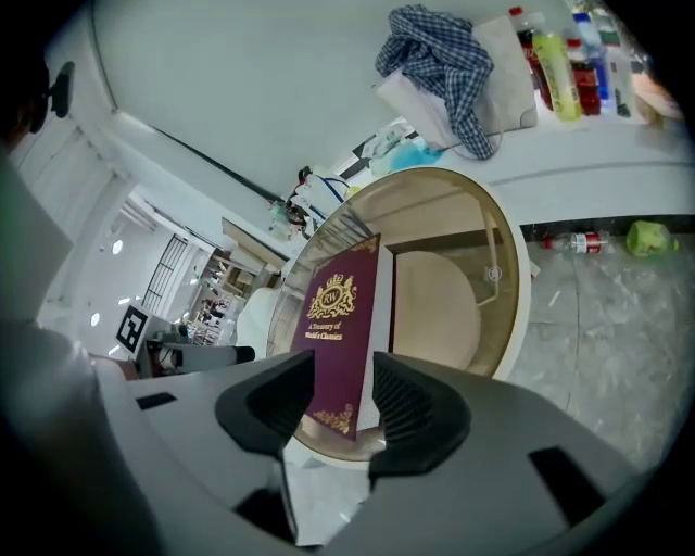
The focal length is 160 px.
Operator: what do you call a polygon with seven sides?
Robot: a heptagon
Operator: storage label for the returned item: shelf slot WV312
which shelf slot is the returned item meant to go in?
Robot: it should go in shelf slot WV312.
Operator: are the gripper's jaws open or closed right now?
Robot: they're partly open, with the maroon item between them.
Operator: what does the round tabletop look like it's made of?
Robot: it looks like tinted, see-through glass with a pale rim.
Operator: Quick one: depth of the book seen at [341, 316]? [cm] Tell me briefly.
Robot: 19.0 cm from the camera.
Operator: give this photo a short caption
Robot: robot gripper at a round table
